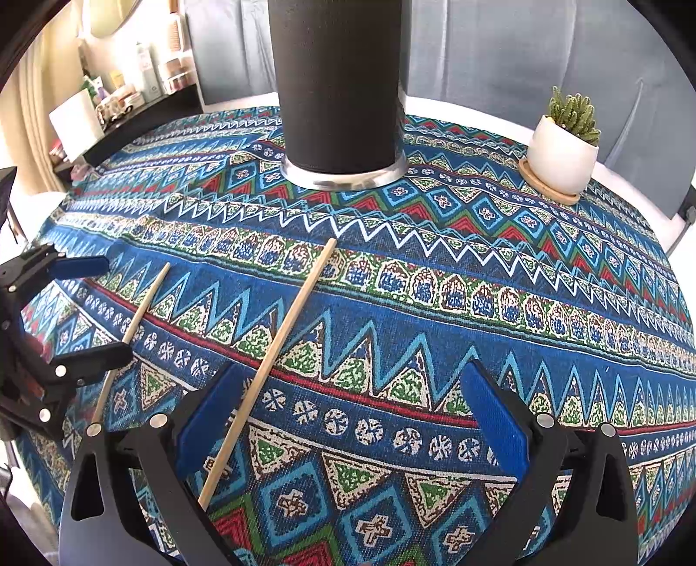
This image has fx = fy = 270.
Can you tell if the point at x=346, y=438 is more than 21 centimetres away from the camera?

no

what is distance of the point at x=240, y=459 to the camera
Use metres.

0.092

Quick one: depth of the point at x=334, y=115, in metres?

0.158

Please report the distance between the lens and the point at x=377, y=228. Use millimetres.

171

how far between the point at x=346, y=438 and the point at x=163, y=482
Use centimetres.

7.6

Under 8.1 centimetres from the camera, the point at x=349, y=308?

no

